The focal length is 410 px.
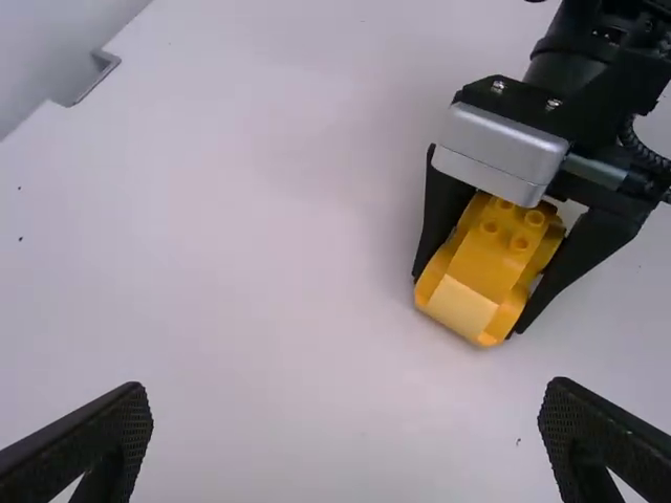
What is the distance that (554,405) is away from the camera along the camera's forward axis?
89 mm

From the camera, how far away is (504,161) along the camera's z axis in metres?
0.16

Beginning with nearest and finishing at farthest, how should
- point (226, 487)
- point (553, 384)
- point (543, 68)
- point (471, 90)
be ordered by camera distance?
point (553, 384) → point (471, 90) → point (543, 68) → point (226, 487)

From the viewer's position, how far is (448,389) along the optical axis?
0.23 meters

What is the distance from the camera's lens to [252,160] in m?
0.31

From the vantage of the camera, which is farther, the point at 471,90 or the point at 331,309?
the point at 331,309

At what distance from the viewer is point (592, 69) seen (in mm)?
174

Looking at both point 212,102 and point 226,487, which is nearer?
point 226,487

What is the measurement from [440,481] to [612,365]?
0.12 meters

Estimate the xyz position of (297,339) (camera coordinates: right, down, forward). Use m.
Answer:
(-0.028, 0.050, 0.246)

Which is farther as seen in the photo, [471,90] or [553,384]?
[471,90]

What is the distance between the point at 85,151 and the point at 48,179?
0.113 feet

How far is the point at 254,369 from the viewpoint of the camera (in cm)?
24.1

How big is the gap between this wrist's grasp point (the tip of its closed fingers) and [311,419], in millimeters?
145

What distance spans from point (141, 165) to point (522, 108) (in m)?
0.27

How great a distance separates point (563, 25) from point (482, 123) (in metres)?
0.07

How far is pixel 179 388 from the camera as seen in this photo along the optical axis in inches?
9.40

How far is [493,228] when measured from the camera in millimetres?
205

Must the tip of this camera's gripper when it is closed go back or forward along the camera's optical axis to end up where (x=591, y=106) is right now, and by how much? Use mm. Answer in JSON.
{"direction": "forward", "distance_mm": 56}

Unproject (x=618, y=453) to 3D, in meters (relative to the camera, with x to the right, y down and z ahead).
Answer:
(0.047, 0.034, 0.069)

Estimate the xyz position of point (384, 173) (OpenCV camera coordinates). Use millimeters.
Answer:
(28, -59, 293)

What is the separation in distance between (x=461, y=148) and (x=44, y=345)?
0.27 m

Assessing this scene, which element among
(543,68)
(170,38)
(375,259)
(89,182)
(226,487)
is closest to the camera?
(543,68)

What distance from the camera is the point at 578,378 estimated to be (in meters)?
0.23

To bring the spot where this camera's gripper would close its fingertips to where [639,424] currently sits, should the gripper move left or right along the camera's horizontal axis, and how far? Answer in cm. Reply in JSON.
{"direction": "right", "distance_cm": 5.0}

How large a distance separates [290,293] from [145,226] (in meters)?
0.12

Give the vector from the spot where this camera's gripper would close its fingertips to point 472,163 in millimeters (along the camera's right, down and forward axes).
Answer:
(52, -72, 73)
